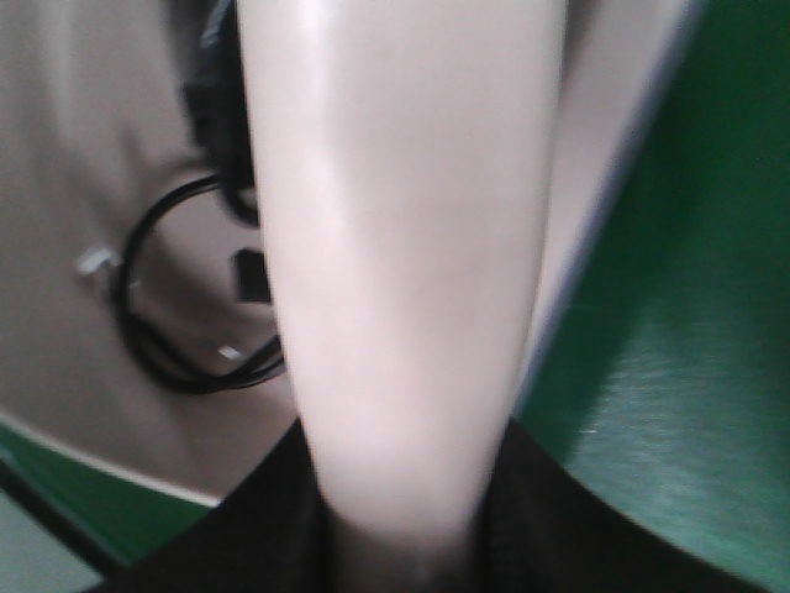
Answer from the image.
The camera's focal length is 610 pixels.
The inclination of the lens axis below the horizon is 66°.
